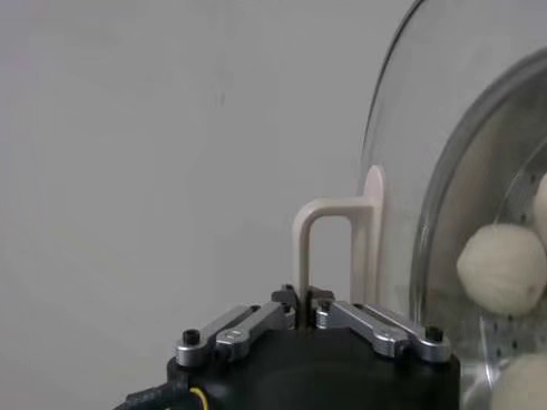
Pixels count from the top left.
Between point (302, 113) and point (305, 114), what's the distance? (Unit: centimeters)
0.5 cm
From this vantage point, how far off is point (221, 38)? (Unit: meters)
0.512 m
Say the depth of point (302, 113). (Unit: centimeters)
51.9 cm
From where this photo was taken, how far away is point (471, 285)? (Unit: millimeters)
301 mm
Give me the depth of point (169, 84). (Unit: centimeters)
51.9 cm
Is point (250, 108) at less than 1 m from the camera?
yes
